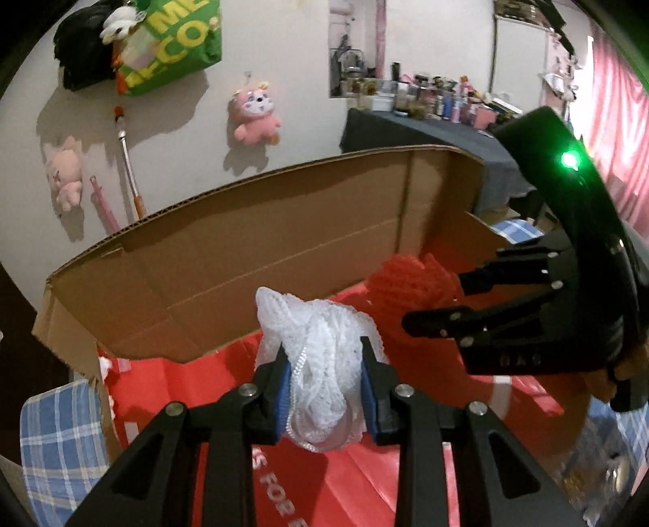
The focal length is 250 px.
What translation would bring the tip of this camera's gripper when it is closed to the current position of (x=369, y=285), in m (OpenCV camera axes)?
(0.034, -0.032, 0.057)

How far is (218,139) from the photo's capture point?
0.761 meters

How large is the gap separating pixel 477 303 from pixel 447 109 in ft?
3.866

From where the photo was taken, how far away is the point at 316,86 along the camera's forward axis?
77.7 cm

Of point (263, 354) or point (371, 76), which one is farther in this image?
point (371, 76)

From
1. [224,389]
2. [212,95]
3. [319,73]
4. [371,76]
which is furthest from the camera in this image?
[371,76]

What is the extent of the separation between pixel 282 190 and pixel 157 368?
0.169 m

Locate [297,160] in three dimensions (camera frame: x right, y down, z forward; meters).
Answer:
(-0.119, -0.524, 0.983)

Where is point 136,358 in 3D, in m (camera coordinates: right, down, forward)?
(-0.155, 0.063, 0.153)

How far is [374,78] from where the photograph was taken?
0.821 meters

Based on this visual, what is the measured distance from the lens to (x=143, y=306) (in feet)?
0.441

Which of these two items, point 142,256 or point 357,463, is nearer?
point 142,256

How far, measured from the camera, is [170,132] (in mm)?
639

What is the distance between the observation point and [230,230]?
0.141 meters

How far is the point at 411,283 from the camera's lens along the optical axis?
0.525 ft

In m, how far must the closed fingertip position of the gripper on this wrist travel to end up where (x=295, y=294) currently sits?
0.089

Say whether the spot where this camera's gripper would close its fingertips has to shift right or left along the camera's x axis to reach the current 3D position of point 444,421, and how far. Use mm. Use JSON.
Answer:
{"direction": "right", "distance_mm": 39}

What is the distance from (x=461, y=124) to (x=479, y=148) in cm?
49.0

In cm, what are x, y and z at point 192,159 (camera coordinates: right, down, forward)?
(-49.5, -45.8, 75.6)

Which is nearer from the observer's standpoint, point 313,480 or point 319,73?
point 313,480

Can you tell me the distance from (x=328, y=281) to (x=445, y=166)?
15.9cm

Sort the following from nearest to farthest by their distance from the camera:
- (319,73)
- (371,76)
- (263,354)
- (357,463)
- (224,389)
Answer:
(263,354) → (357,463) → (224,389) → (319,73) → (371,76)

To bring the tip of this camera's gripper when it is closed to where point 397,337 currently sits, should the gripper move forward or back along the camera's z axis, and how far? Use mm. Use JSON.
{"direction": "forward", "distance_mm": 43}

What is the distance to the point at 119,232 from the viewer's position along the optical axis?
9.9 cm

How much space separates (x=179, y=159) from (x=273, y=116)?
1.250 feet

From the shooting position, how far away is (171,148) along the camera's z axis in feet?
2.238

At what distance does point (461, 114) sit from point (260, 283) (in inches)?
52.10
